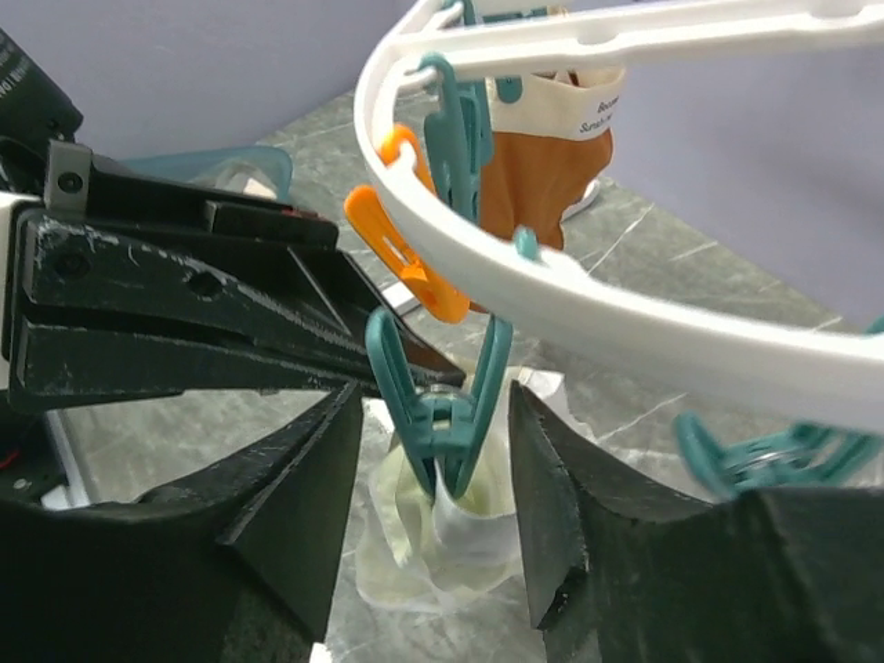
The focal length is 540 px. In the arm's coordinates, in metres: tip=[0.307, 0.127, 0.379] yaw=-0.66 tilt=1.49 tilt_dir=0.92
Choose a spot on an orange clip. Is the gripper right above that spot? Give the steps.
Orange clip: pixel (446, 303)
Going straight down, the gripper lands at: (433, 395)
Error right in the image ≈ 0.000 m
Error up in the image ≈ 0.048 m
Image right, in the arm's axes = (cos(yaw), sin(yaw)) = (cos(-0.66), sin(-0.66)) = (0.790, -0.613)
Image up, in the arm's axes = (-sin(yaw), cos(yaw)) = (0.613, 0.790)
Move = error right · image right + error up · image up = 0.000 · (0.790, -0.613) + 0.048 · (0.613, 0.790) = (0.029, 0.038) m
Target = tip + move = (0.307, 0.127) + (0.029, 0.038) = (0.336, 0.165) m
Distance to move = √(0.029² + 0.038²) = 0.048 m
Lined up (within 0.02 m)? 0.048 ≥ 0.02, so no
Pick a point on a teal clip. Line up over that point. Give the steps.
Teal clip: pixel (439, 421)
Going straight down, the gripper lands at: (433, 395)
Error right in the image ≈ 0.002 m
Error up in the image ≈ -0.007 m
Image right, in the arm's axes = (cos(yaw), sin(yaw)) = (cos(-0.66), sin(-0.66)) = (0.790, -0.613)
Image up, in the arm's axes = (-sin(yaw), cos(yaw)) = (0.613, 0.790)
Move = error right · image right + error up · image up = 0.002 · (0.790, -0.613) + (-0.007) · (0.613, 0.790) = (-0.003, -0.007) m
Target = tip + move = (0.307, 0.127) + (-0.003, -0.007) = (0.304, 0.120) m
Distance to move = √((-0.003)² + (-0.007)²) = 0.008 m
Lined up before the move (within 0.02 m)? 0.008 < 0.02, so yes
